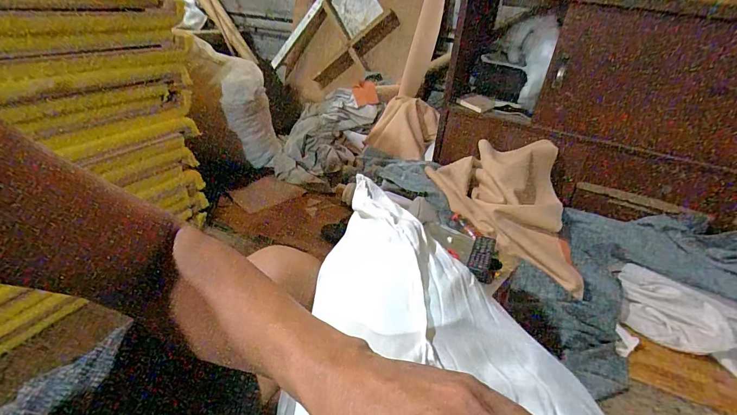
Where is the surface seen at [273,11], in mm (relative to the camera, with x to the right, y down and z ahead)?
(-462, -952, 1849)

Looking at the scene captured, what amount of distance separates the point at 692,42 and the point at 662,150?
0.284 meters

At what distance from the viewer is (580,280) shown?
3.185 ft

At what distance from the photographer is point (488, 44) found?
4.291 ft

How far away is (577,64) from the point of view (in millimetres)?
1097

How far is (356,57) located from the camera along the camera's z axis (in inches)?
70.52

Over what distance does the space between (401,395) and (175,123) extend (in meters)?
0.997

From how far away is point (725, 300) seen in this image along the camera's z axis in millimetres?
1003

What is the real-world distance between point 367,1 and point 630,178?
48.51 inches

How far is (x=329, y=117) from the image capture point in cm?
158.2

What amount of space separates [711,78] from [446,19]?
2.803 feet

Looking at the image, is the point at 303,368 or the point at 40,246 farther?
the point at 40,246

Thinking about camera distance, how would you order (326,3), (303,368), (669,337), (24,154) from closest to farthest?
(303,368)
(24,154)
(669,337)
(326,3)

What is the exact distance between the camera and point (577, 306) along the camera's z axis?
938mm

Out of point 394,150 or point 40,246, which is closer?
point 40,246

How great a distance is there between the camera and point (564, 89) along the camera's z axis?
1149 mm

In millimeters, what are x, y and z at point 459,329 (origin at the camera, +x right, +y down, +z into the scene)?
(70, 94, 295)

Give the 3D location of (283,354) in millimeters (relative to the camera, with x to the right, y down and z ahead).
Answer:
(-56, 96, 248)

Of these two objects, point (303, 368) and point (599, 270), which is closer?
point (303, 368)

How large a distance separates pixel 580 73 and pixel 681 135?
1.053 ft

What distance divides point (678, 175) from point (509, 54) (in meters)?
0.616

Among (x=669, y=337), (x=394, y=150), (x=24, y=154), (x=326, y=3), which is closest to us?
(x=24, y=154)

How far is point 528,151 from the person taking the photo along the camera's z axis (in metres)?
1.166
